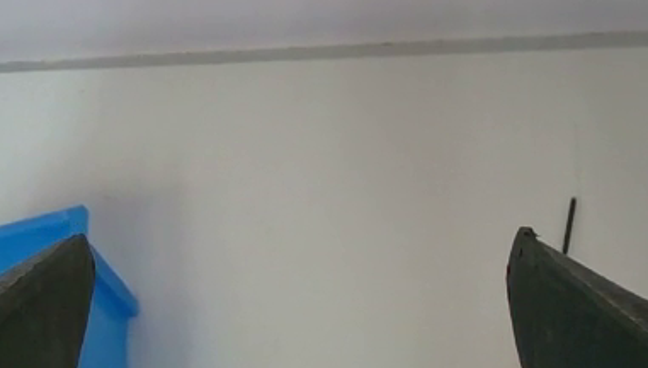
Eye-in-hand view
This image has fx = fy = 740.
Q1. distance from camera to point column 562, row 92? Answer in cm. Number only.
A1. 67.2

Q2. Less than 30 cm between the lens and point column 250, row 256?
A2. no

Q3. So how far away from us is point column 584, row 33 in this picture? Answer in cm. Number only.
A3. 71.9

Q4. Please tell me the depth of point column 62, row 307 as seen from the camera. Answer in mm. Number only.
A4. 128

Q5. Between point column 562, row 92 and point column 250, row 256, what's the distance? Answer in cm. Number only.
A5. 31.8

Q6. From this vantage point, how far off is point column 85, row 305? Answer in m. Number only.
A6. 0.142

